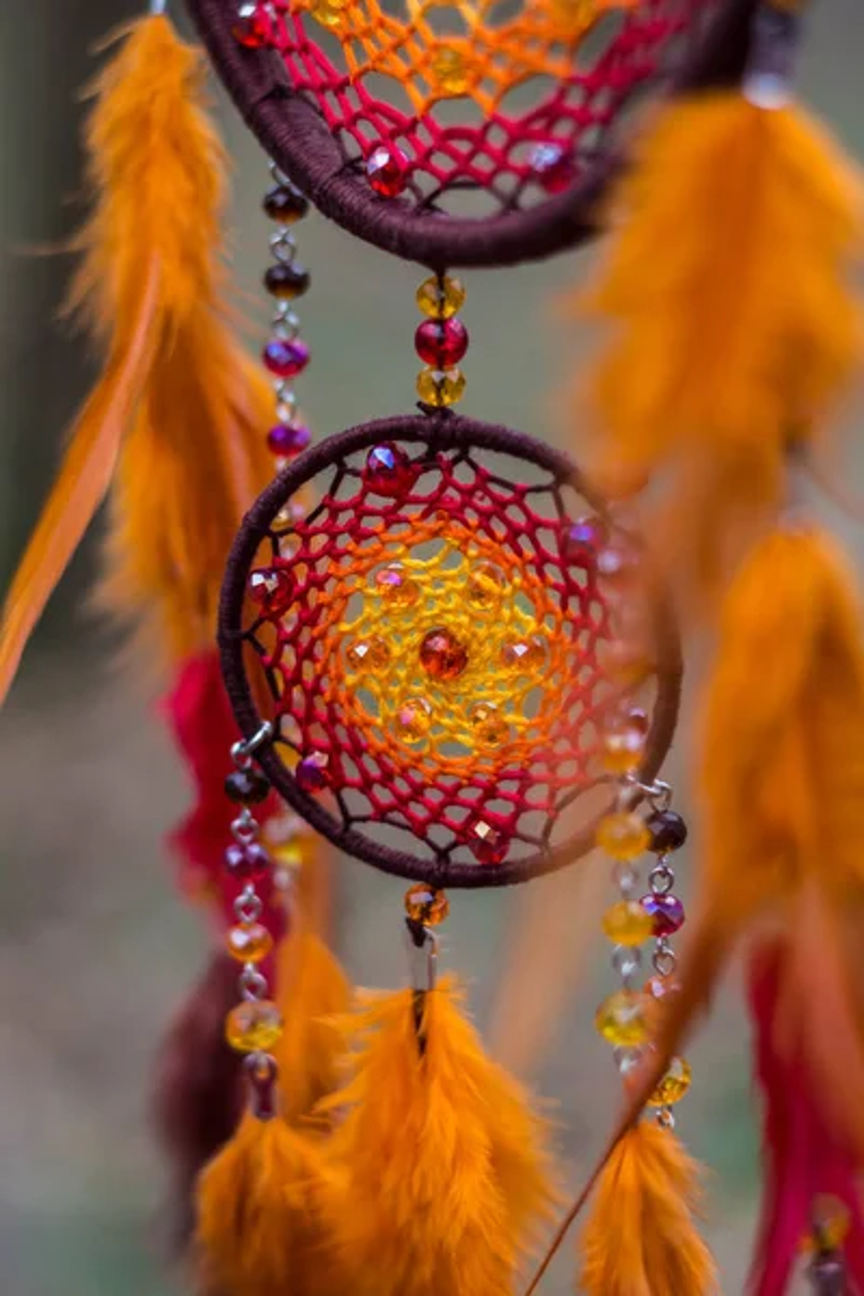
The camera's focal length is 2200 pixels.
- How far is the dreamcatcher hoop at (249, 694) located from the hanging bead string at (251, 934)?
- Around 0.041 metres.
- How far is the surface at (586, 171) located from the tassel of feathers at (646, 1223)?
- Around 0.156 metres.
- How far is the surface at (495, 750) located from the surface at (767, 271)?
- Around 0.100 metres.
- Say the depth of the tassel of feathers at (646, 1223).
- Around 0.333 metres.
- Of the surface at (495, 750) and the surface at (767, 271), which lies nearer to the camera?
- The surface at (767, 271).
